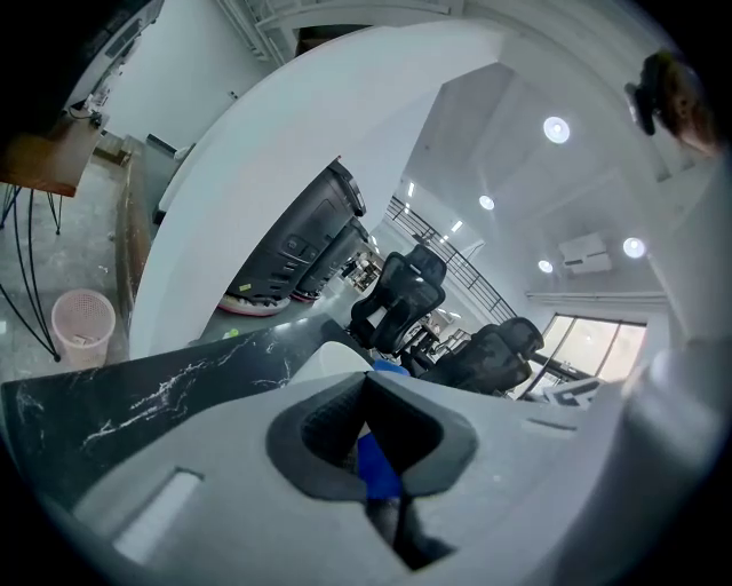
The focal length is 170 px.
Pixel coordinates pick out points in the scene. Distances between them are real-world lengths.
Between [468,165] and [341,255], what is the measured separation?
6.036 m

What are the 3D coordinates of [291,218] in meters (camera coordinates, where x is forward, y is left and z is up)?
(0.793, 0.375, 0.366)

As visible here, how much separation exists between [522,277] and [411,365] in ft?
24.399

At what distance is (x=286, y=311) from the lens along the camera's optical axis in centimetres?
144.6

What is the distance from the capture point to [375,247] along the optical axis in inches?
259.27

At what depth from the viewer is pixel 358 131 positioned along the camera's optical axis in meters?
0.467

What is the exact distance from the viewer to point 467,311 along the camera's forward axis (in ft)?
20.563

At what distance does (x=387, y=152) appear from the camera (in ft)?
6.560

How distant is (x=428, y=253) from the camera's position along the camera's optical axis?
110.8 centimetres

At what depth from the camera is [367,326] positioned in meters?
1.274

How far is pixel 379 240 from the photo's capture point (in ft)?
21.516

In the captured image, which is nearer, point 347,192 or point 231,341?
point 231,341

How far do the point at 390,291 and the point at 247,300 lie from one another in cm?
97.2

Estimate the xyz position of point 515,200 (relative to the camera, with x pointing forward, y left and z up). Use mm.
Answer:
(4271, -4951, 2977)

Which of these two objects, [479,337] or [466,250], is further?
[466,250]

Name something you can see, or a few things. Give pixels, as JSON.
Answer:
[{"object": "mug", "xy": [325, 358]}]

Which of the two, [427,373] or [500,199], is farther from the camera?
[500,199]

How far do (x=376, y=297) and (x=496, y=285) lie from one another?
7556 millimetres
